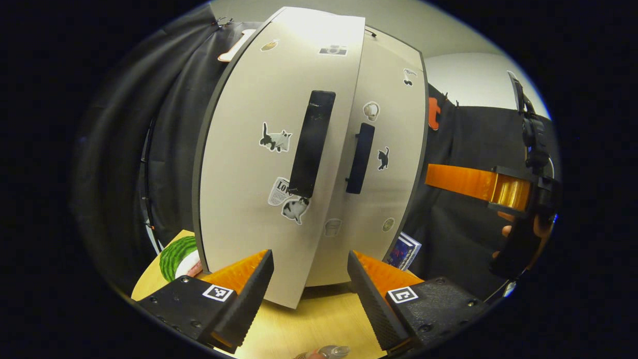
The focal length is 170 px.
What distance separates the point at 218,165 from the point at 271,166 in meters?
0.094

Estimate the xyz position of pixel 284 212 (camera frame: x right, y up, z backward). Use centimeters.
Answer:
(-5.3, -5.9, -25.0)

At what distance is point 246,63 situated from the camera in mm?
211

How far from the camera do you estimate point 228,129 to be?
23.0cm

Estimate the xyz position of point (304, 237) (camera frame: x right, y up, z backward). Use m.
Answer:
(-0.023, -0.106, -0.255)

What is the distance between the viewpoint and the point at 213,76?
0.453m

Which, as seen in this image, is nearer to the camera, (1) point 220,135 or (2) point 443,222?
(1) point 220,135

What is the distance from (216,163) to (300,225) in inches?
7.13

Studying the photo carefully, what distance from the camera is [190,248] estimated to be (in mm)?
345

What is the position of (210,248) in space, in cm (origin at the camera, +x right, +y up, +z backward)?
(-22.6, -16.4, -26.5)

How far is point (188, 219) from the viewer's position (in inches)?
22.06

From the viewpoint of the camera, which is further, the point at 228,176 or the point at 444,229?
the point at 444,229

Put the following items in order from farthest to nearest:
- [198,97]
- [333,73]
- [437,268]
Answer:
[437,268] → [198,97] → [333,73]

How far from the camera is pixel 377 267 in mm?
108

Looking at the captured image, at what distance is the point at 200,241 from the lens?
263 millimetres

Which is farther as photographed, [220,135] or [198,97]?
[198,97]

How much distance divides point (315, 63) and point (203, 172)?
11.22 inches

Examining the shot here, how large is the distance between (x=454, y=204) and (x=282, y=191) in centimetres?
87.4

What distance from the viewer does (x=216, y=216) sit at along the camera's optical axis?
0.827 ft

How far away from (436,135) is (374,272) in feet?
2.927

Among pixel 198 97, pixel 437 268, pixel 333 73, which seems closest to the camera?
pixel 333 73

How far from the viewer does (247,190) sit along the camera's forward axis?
0.245 m

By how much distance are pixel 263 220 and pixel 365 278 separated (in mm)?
202
